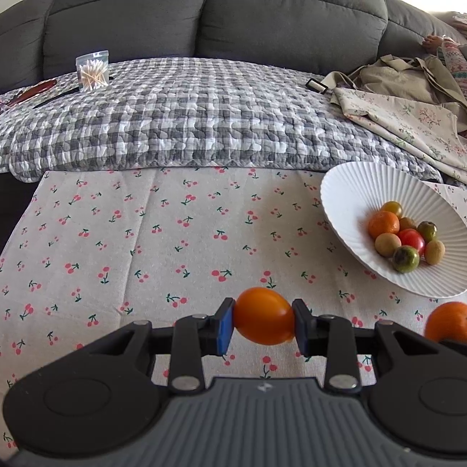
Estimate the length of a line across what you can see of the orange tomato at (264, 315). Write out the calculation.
True span: about 3.1 cm
Edge pixels: (264, 287), (264, 345)
Span in pixels = 345 - 287 = 58 px
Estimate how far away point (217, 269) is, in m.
0.24
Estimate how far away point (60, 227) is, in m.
0.24
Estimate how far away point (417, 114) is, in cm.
48.9
